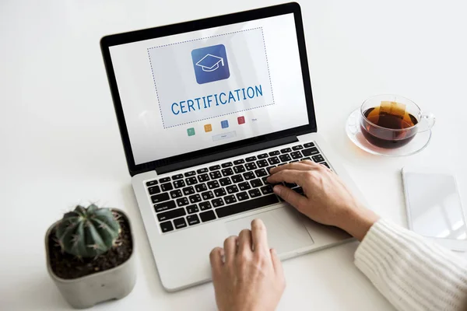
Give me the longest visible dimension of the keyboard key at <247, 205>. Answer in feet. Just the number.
0.3
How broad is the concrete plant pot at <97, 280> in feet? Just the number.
0.3
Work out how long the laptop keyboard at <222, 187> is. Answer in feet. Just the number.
0.9
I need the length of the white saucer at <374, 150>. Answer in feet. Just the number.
0.4
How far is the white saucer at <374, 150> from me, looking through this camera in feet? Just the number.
4.3
